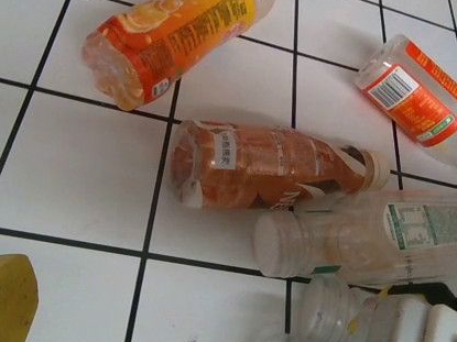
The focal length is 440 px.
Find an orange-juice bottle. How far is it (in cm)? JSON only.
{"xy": [180, 29], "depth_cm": 29.7}
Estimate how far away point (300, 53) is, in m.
0.404
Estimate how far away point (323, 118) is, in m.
0.376
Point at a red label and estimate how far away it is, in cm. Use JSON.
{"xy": [433, 108], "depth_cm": 35.2}
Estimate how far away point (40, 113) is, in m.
0.298
